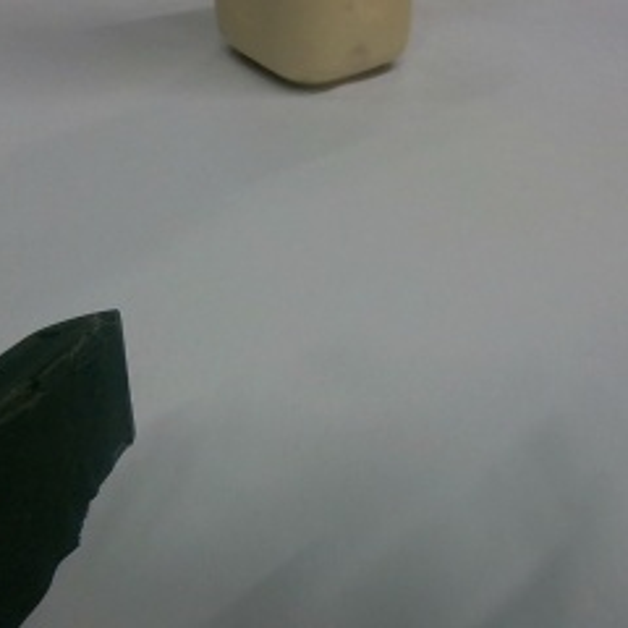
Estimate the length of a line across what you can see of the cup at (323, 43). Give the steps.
Actual span: about 9.4 cm
Endpoints: (226, 43), (406, 43)
Span in pixels = 406 - 226 = 180 px
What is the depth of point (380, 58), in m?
0.295
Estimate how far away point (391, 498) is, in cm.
13.8
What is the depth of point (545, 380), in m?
0.168
